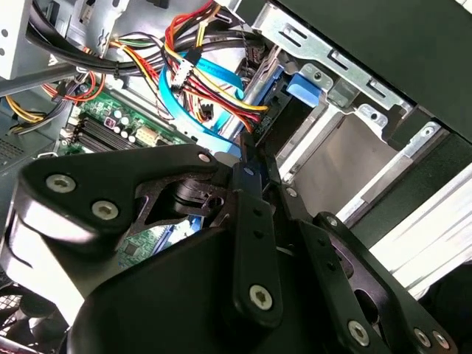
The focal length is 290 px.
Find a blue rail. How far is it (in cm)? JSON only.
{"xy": [306, 88], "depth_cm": 14.0}
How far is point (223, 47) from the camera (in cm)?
22.0
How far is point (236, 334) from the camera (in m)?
0.06
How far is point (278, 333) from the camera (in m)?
0.07
